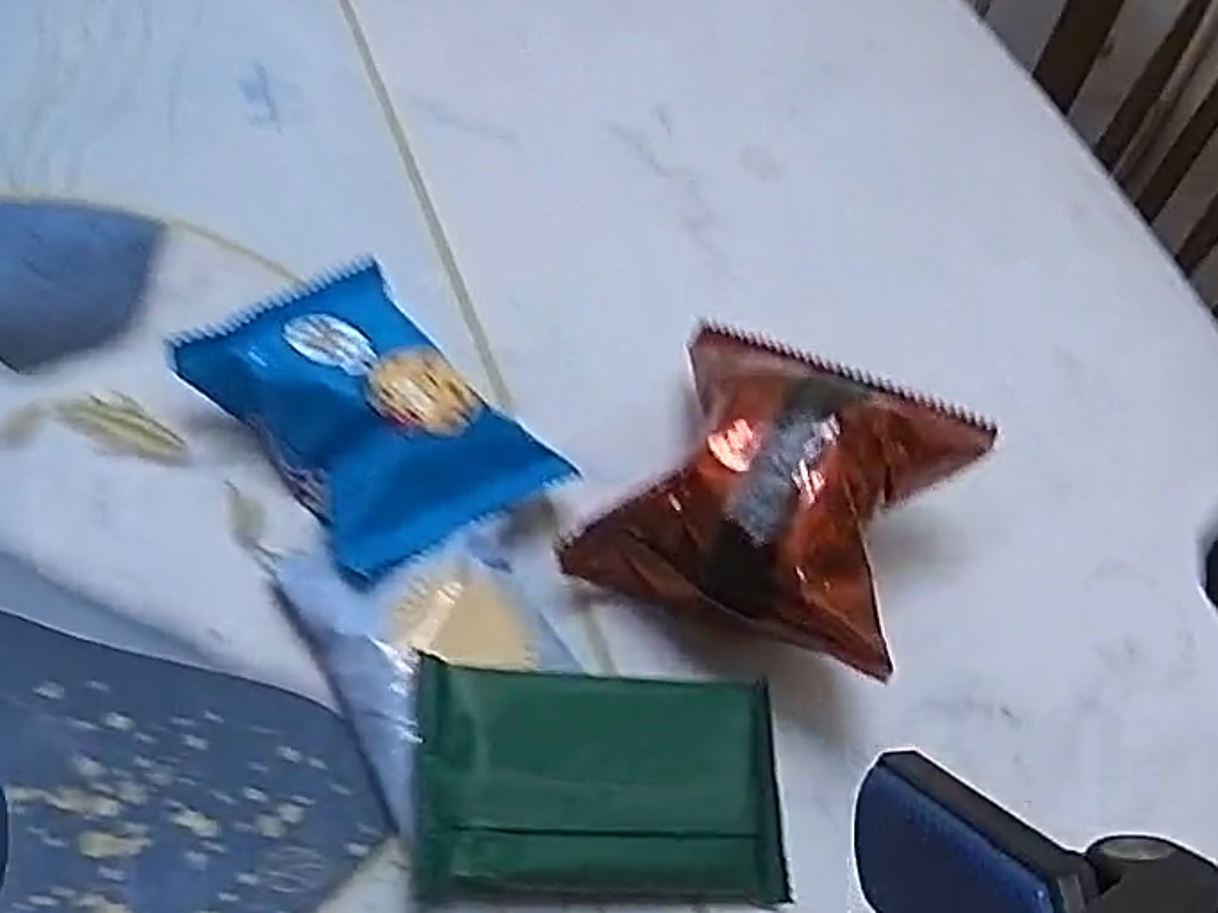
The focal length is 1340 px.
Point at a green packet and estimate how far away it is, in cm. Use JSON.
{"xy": [551, 785], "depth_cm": 27.3}
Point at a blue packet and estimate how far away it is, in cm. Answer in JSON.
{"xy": [353, 398], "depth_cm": 30.9}
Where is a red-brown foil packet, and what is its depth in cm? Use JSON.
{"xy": [808, 446], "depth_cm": 29.7}
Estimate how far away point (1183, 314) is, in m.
0.460
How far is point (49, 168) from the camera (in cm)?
39.4
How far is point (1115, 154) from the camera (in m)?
0.966
